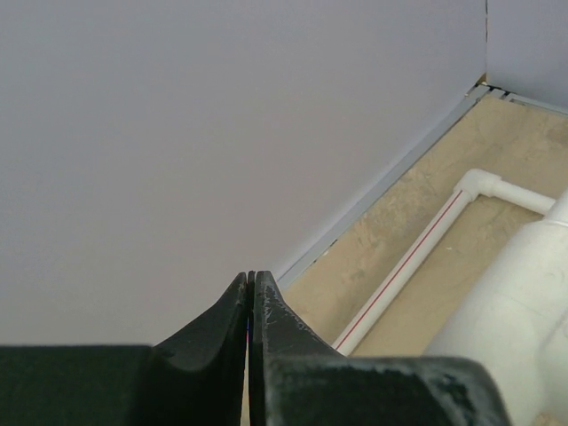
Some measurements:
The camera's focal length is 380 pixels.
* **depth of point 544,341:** 4.1 inches
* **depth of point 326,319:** 21.9 inches
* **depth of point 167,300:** 20.4 inches
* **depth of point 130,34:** 13.4 inches
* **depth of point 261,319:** 3.7 inches
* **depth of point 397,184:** 25.3 inches
